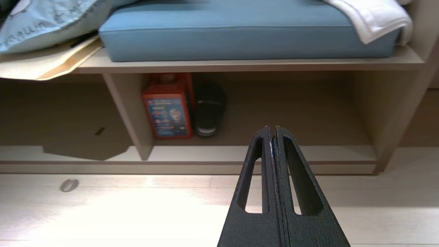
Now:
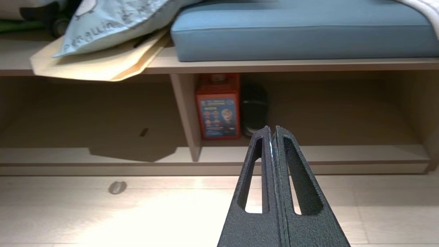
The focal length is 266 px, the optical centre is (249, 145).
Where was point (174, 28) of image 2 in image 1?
[101, 29]
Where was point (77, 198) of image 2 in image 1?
[28, 195]
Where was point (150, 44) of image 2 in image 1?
[84, 44]
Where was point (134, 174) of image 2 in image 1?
[86, 172]
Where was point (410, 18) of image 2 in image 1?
[333, 19]
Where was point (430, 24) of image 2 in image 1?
[352, 25]
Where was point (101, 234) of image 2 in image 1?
[46, 231]
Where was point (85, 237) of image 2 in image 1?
[30, 234]
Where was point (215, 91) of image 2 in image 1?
[161, 90]
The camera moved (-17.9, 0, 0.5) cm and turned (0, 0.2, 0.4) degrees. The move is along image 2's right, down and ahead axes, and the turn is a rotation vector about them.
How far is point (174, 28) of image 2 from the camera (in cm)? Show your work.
Same point in image 1: (101, 29)
Lens distortion: small
Without the rotation = (101, 29) rotated by (0, -0.2, -0.4) degrees = (99, 30)
Disparity in x = 99 - 174 = -75 px
Pixels from centre = 99 - 249 = -150 px
Depth = (focal length × move right - pixels from centre × move ahead) / disparity = (266 × (-17.9) - (-150) × 0.5) / (-75) = (-4761.4 - (-75)) / (-75) = -4686.4 / (-75) = 62.5 cm
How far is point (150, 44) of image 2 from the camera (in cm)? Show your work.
Same point in image 1: (84, 44)
Lens distortion: small
Without the rotation = (84, 44) rotated by (0, -0.2, -0.4) degrees = (82, 45)
Disparity in x = 82 - 150 = -68 px
Pixels from centre = 82 - 249 = -167 px
Depth = (focal length × move right - pixels from centre × move ahead) / disparity = (266 × (-17.9) - (-167) × 0.5) / (-68) = (-4761.4 - (-83.5)) / (-68) = -4677.9 / (-68) = 68.8 cm
